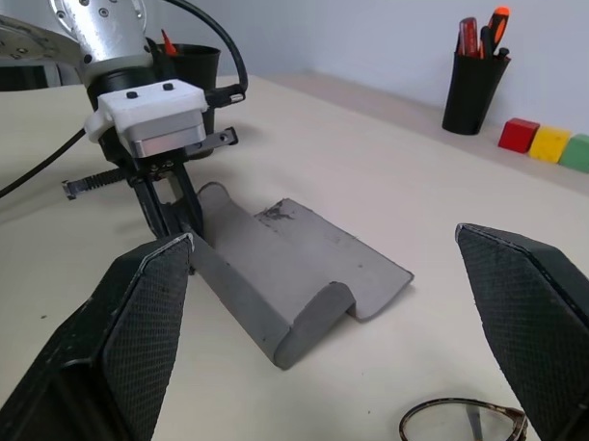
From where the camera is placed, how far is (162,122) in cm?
20.5

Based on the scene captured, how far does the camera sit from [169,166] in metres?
0.26

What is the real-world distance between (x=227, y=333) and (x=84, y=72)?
18.9 centimetres

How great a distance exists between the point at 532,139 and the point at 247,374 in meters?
0.56

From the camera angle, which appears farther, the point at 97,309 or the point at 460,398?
the point at 460,398

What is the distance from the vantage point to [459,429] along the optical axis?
0.18m

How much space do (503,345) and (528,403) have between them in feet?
0.04

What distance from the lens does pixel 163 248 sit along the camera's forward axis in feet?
0.27

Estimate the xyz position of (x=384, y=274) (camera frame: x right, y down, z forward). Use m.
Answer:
(0.064, 0.039, 0.272)

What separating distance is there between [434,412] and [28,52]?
319 mm

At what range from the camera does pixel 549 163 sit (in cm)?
54.4

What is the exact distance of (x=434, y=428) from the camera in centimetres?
18.2

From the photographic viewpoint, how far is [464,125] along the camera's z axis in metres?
0.62

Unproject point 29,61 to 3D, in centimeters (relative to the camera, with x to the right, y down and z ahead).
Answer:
(-17.6, -10.6, 24.8)

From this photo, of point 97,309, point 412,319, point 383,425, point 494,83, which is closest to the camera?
point 97,309

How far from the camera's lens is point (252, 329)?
22.0 cm

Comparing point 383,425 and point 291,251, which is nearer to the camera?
point 383,425

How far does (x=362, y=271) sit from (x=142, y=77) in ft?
0.66

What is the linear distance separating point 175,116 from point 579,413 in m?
0.20

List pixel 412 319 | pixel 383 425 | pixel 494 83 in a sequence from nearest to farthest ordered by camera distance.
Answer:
pixel 383 425 < pixel 412 319 < pixel 494 83

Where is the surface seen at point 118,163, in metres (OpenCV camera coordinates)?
(-0.121, -0.040, 0.260)

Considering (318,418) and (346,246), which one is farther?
(346,246)

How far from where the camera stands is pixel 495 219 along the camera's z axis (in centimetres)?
37.3
